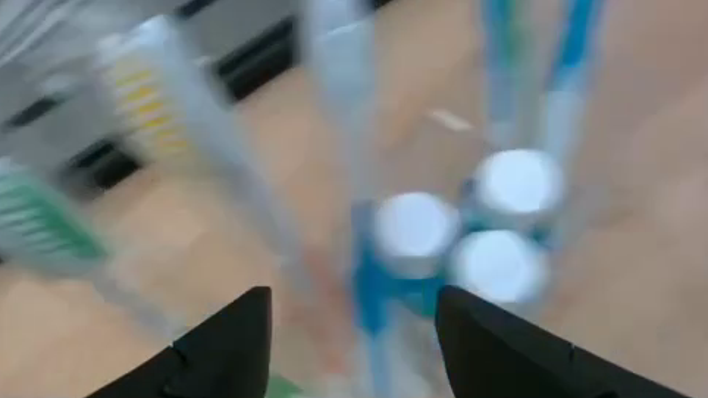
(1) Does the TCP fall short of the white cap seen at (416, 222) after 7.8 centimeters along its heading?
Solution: no
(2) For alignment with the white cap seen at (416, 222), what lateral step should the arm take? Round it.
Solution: right: 2 centimeters
